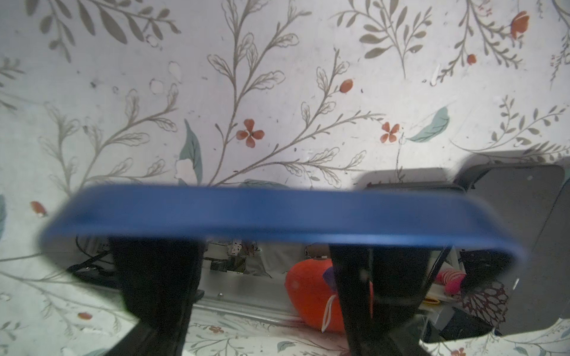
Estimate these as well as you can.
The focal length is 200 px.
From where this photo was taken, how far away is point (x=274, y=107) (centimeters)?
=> About 10.5 centimeters.
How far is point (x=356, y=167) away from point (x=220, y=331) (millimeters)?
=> About 141 millimeters.
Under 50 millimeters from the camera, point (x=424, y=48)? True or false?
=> False.
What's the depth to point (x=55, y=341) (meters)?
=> About 0.130 meters.
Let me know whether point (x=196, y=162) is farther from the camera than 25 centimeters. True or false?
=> False.
